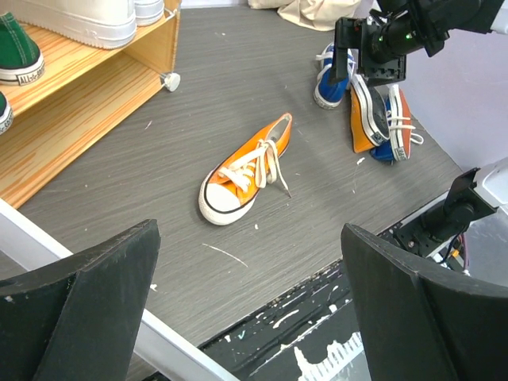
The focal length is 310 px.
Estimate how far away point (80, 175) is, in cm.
48.3
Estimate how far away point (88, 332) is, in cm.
8.5
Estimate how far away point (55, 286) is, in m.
0.072
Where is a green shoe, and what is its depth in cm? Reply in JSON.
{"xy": [21, 61], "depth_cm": 34.4}
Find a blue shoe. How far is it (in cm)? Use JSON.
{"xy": [329, 95], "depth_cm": 71.5}
